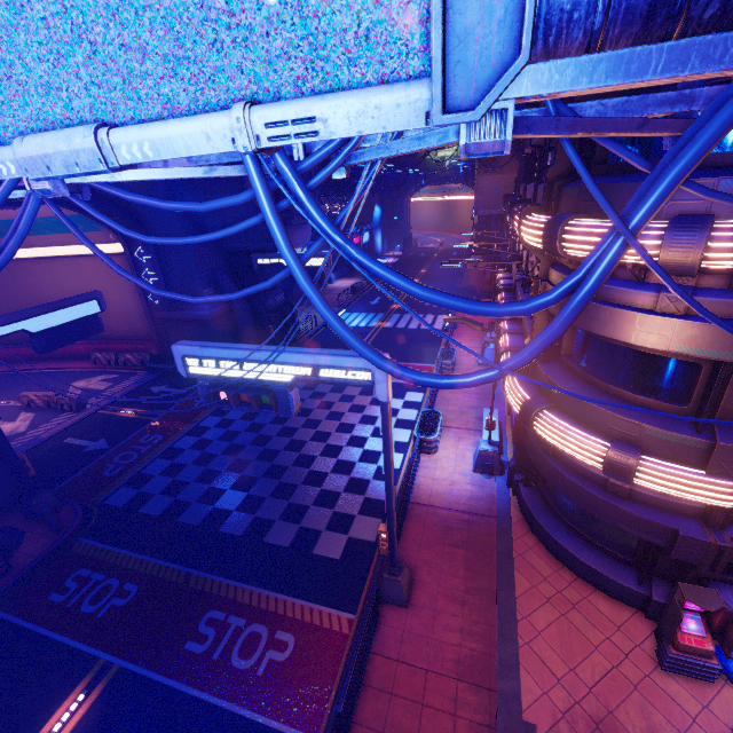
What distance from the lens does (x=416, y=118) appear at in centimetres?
228

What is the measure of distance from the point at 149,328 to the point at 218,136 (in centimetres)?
2882

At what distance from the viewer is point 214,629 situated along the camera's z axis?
9.93 meters

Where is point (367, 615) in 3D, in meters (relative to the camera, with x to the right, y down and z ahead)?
(0.01, 5.85, 8.61)

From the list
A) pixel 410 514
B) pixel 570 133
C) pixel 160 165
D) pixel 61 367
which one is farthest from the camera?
pixel 61 367

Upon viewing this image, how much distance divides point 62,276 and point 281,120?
3278cm

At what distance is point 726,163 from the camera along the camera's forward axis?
239 inches

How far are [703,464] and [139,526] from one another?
16.7 m

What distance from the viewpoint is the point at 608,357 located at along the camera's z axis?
8.75m

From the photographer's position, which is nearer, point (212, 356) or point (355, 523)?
point (212, 356)

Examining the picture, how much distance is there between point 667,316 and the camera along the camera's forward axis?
695 cm

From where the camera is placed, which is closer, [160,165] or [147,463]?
[160,165]

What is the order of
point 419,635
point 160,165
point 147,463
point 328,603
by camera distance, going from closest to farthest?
point 160,165 → point 419,635 → point 328,603 → point 147,463

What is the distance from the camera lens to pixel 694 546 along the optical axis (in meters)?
8.00

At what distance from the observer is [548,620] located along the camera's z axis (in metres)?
9.41

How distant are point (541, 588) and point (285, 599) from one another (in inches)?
283

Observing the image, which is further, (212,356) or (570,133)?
(212,356)

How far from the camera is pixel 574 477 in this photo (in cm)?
977

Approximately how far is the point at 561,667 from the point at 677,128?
10592 millimetres

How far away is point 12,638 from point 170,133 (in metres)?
14.4

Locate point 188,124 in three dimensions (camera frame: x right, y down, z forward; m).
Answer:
(-1.31, -1.79, 2.70)

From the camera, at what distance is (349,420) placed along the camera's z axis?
18.7m

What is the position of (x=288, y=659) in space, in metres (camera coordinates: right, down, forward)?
(-1.96, 7.32, 9.17)
